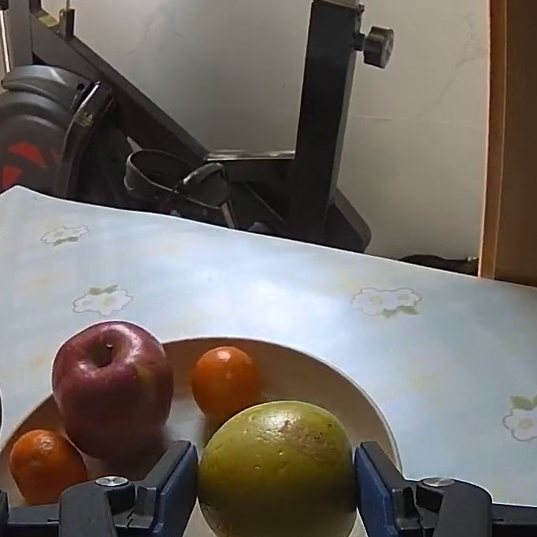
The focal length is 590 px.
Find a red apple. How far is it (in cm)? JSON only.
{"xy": [111, 383], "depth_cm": 25.9}
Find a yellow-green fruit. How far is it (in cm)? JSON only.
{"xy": [276, 481], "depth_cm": 12.5}
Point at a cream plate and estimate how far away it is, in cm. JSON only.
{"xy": [367, 406], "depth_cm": 26.8}
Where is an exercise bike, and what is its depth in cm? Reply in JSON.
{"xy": [323, 102], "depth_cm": 73.6}
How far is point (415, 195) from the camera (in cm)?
106.5
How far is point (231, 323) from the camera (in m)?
0.379
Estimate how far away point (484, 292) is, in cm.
37.4
